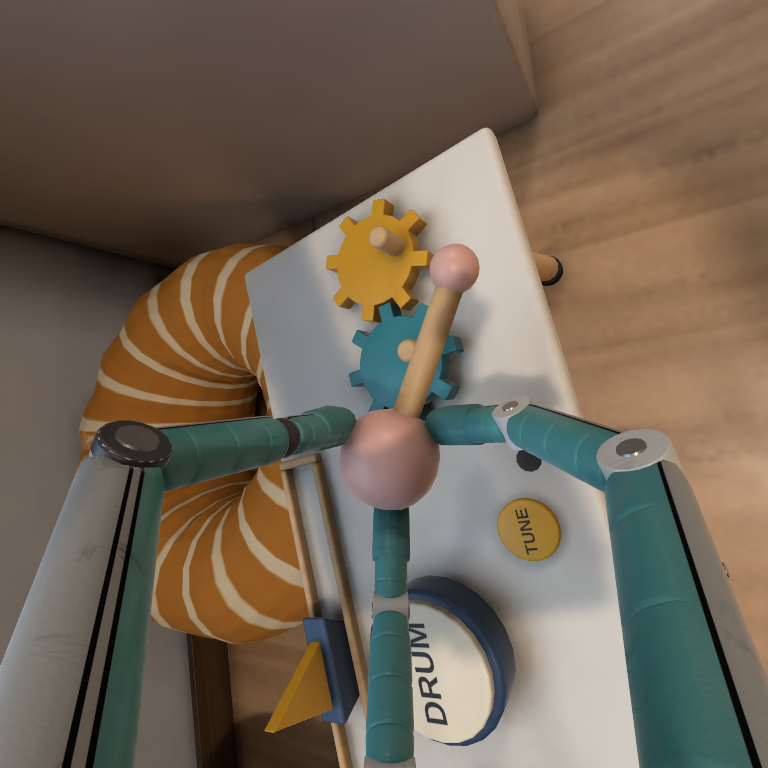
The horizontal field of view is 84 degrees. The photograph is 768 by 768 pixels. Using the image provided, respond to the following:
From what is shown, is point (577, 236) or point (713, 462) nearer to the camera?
point (713, 462)

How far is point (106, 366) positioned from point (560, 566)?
53.8cm

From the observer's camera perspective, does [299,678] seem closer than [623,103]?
Yes

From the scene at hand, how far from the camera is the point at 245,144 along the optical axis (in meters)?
0.45

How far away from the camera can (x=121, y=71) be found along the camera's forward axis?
1.142ft

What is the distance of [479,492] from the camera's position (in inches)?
9.37

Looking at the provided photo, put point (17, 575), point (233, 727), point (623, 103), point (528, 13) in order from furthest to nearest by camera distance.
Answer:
point (233, 727)
point (17, 575)
point (528, 13)
point (623, 103)

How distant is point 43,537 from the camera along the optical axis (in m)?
0.55

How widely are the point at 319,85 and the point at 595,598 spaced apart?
447 mm

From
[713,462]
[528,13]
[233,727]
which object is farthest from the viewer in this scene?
[233,727]

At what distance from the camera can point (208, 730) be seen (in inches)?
26.85

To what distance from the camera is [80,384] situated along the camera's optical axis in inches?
23.93

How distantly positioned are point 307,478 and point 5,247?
56.4 centimetres

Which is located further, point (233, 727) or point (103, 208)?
point (233, 727)

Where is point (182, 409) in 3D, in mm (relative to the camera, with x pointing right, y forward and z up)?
(-255, 537, -32)

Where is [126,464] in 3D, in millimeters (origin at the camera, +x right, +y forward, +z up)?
(-49, 82, -15)

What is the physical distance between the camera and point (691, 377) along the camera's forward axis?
39.5 cm

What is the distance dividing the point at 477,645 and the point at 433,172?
260mm

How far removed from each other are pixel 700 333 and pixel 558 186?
0.21m

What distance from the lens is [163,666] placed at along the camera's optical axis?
0.65m

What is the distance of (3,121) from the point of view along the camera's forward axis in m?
0.39

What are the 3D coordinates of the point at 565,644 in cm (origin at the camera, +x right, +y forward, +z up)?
(9.2, 21.5, -13.2)
